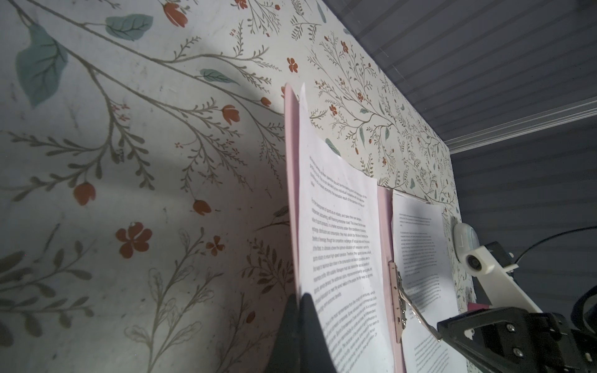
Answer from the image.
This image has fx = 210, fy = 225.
Depth of pixel (513, 308) from the viewer (mm)? A rough figure will do.
236 millimeters
Would you say pixel (502, 58) lies more than 240 millimeters from where the camera is? Answer yes or no.
yes
Distance from camera to pixel (223, 153) minus distance to pixel (90, 80): what is it (mm)? A rough figure will do.
45 millimeters
From the camera's viewpoint, is pixel (509, 166) closer in than pixel (188, 171)? Answer yes or no.
no
Can you tell how far pixel (385, 61) is from the camera (mm)? A rough figure will do.
462 millimeters
how far between pixel (188, 171) and pixel (90, 80)
Answer in mm. A rough figure will do.
66 millimeters
